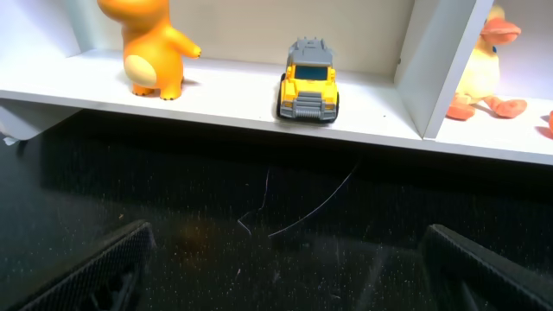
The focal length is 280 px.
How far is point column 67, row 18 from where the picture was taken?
It's 17.6 in away.

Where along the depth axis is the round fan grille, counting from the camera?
This photo doesn't show any round fan grille.

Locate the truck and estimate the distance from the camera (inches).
column 308, row 79, 10.8 in

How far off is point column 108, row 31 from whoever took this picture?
Maybe 19.1 in.

